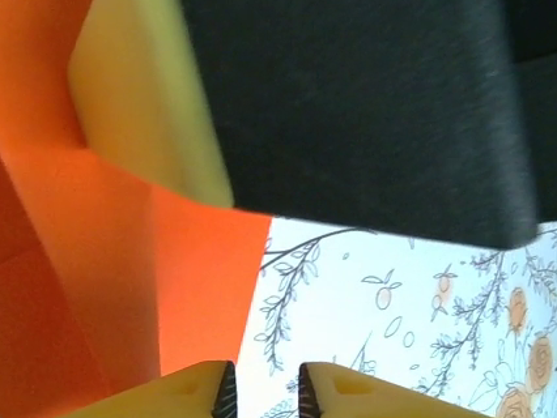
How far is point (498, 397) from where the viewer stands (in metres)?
0.241

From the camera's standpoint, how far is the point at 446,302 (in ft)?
0.703

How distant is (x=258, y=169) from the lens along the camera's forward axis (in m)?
0.062

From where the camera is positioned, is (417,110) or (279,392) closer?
(417,110)

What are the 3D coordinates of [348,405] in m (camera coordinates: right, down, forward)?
(0.010, 0.028, 0.073)

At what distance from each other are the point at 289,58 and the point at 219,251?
87 mm

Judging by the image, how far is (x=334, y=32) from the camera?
56 millimetres

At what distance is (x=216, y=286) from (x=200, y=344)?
0.61 inches

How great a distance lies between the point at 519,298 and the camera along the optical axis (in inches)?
10.15

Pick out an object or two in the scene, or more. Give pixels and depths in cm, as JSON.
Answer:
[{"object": "paper", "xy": [58, 210], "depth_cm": 9.0}]

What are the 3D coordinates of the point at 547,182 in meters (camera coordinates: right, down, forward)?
(0.032, -0.003, 0.063)

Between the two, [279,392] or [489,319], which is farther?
[489,319]

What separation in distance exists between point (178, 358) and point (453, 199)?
94 millimetres

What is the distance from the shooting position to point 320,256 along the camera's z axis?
16.7cm

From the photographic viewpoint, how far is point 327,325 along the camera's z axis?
0.552ft

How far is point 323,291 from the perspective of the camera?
16.7cm

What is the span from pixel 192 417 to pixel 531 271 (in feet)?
0.798

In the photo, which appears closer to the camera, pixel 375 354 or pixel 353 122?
pixel 353 122
